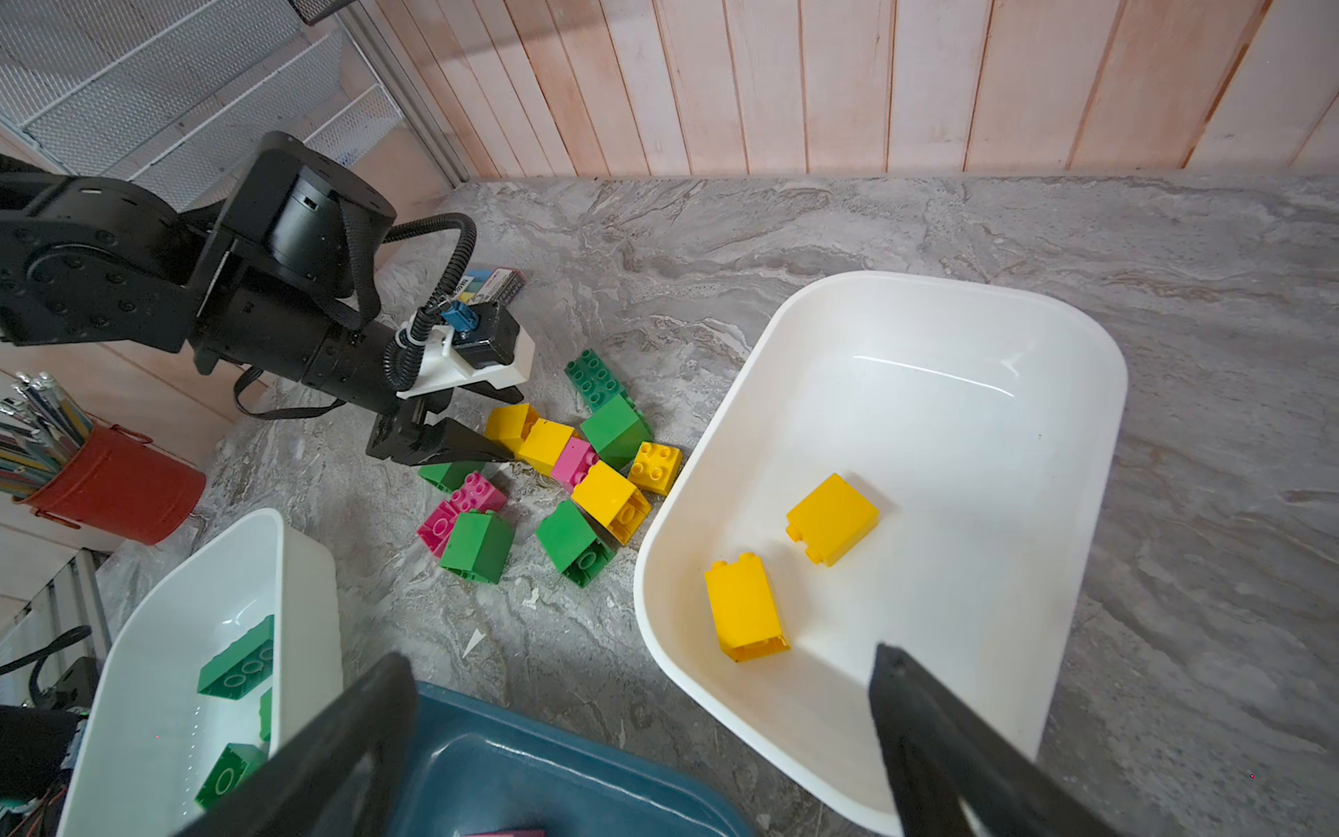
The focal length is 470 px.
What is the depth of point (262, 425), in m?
0.607
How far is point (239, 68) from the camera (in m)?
0.584
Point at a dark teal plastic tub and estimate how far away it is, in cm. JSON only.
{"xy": [499, 771], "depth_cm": 27.1}
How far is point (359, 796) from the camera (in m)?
0.078
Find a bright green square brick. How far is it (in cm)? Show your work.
Location: (481, 536)
Edge pixels: (450, 535), (507, 556)
Apparent size = √((507 − 450)² + (556 − 535)²) = 61 px
Physical size ≈ 4.4 cm
Distance = focal length × physical size ÷ apparent size = 470 × 4.4 ÷ 61 = 33.9 cm
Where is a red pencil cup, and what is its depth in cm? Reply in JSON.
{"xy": [123, 489], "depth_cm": 51.1}
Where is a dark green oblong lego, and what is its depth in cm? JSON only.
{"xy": [239, 667], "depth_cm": 35.6}
